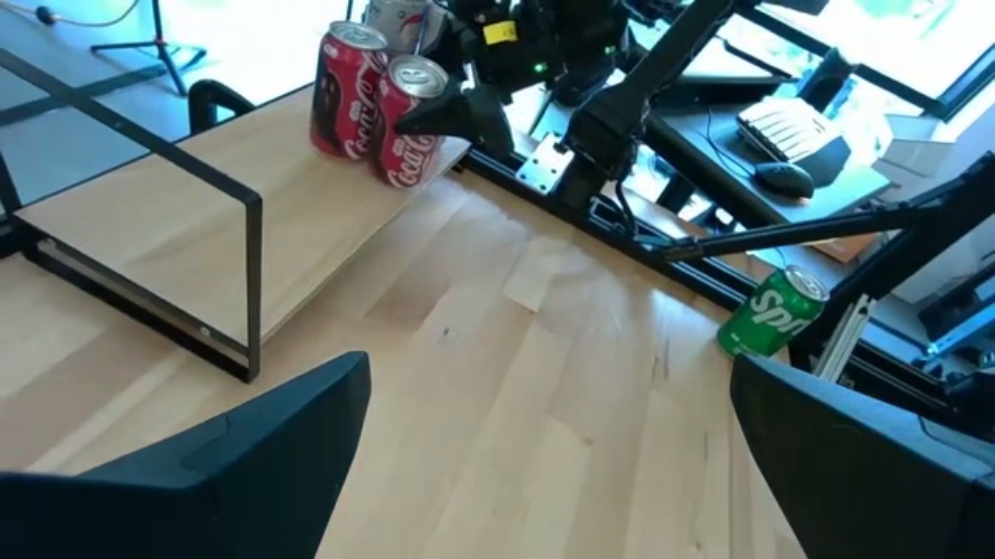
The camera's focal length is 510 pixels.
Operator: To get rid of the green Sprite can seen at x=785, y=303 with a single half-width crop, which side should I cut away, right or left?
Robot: Right
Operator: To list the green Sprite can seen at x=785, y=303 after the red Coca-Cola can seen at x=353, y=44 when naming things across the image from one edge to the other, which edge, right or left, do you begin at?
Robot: Left
